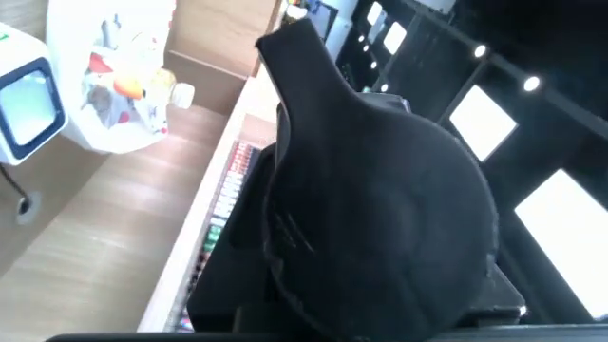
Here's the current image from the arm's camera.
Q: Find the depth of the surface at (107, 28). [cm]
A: 49.2
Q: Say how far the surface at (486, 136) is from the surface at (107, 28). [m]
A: 2.856
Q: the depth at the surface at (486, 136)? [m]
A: 2.641
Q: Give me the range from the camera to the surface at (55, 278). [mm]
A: 478
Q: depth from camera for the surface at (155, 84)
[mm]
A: 469
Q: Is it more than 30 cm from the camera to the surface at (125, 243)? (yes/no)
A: Yes.
